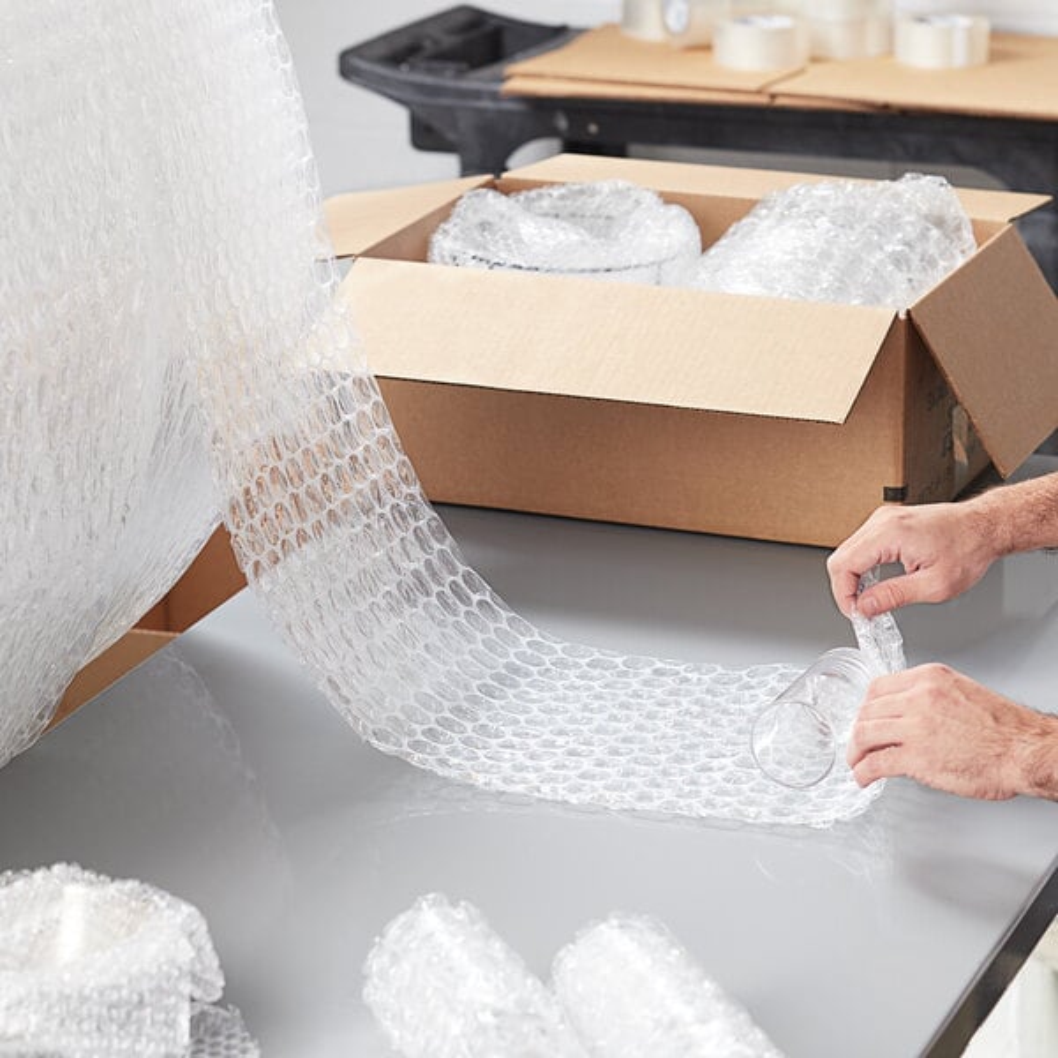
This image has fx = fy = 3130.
Which is at less depth: the clear packing tape roll at (942, 41) or the open box flap at (618, 337)? Reply in plain English.
Answer:
Between the clear packing tape roll at (942, 41) and the open box flap at (618, 337), the one more in the foreground is the open box flap.
Tell me the actual length of the glass wrapped in bubble wrap at (572, 233). Reply in plain English.
Answer:
End to end, the glass wrapped in bubble wrap at (572, 233) spans about 0.22 m.
So how long's the open box flap at (618, 337)? Reply in plain English.
Answer:
In real life, the open box flap at (618, 337) is about 0.39 m long.
Tell me how long the clear packing tape roll at (942, 41) is, end to end. Reply in plain English.
Answer:
In the real world, the longest dimension of the clear packing tape roll at (942, 41) is about 0.11 m.
What's the distance to the glass wrapped in bubble wrap at (572, 233) from the camera position? Reply in plain English.
Answer:
The glass wrapped in bubble wrap at (572, 233) lies at roughly 2.61 m from the camera.
